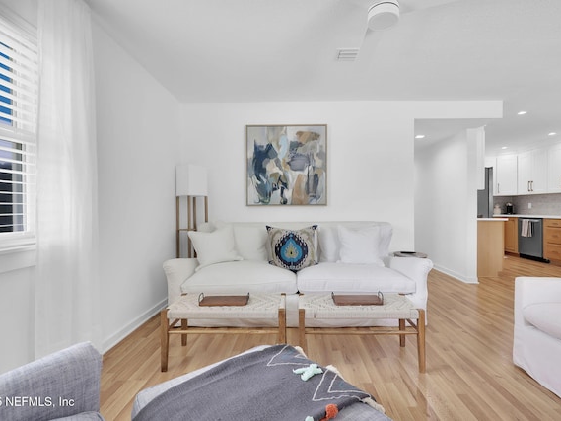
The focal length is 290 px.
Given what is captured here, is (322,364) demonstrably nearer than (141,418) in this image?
No

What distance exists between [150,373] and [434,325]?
241 centimetres

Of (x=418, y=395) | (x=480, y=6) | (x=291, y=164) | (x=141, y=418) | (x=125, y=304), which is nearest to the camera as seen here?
(x=141, y=418)

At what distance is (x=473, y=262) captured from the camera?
4.22 m

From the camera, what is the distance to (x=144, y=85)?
2847mm

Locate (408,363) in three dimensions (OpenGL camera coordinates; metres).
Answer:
(0.90, -1.07, -2.01)

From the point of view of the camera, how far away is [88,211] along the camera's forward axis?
1.85 m

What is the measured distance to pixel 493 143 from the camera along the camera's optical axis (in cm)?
605

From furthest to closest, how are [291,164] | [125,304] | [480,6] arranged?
[291,164] → [125,304] → [480,6]

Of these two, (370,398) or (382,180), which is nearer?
(370,398)

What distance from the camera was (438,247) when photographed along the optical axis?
499 cm

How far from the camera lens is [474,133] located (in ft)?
13.9

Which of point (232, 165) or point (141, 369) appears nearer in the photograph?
point (141, 369)

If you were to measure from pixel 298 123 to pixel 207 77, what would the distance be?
1.25m

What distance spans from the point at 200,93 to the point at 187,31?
49.6 inches

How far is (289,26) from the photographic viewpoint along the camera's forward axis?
85.0 inches

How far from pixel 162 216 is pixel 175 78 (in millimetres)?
1494

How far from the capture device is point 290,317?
2561 millimetres

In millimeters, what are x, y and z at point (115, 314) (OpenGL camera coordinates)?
(-1349, -847, -2361)

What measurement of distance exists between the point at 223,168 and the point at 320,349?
2.49 m

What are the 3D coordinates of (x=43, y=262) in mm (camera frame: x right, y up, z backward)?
(-1310, -289, -1596)

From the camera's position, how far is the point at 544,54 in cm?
257

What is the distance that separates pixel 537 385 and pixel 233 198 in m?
3.21
